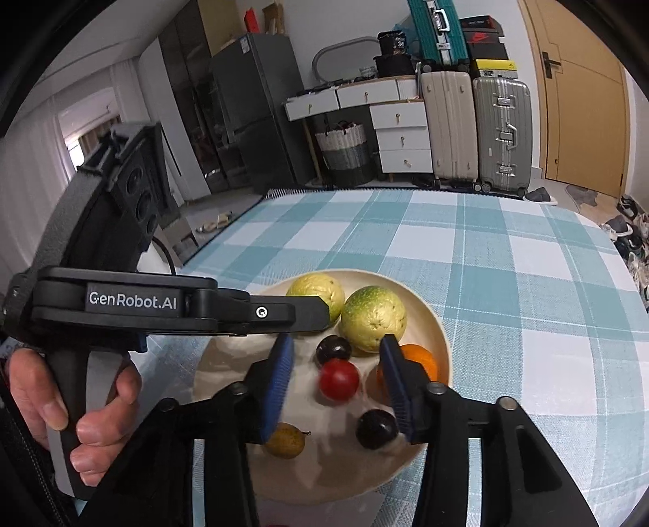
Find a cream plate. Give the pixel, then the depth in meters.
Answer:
(440, 345), 0.155 meters

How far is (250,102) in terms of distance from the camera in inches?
58.09

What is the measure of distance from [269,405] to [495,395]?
0.152 m

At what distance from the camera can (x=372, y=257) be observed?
286 millimetres

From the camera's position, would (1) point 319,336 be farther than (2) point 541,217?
No

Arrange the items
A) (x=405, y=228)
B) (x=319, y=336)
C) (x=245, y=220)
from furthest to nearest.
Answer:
(x=245, y=220)
(x=405, y=228)
(x=319, y=336)

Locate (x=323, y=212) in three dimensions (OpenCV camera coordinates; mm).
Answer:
(-22, -117, 411)

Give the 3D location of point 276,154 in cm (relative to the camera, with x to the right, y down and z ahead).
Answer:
(-46.5, -99.2, 173.1)

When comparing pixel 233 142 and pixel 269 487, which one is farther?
pixel 233 142

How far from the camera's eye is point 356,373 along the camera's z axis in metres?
0.149

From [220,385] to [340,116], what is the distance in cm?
207.1

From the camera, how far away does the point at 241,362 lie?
20.1 centimetres

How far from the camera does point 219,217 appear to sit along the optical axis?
70.75 inches

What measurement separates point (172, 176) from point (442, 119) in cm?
315.9

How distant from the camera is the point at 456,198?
35.6 centimetres

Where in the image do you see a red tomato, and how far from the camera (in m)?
[339,379], 0.141 m

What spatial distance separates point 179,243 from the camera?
1.458 meters

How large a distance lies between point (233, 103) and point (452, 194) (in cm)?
203.6

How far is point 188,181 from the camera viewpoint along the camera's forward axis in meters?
2.528

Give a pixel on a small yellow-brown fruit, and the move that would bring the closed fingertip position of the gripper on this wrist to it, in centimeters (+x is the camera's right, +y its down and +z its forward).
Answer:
[285, 440], offset (-3.2, 6.0, -0.2)
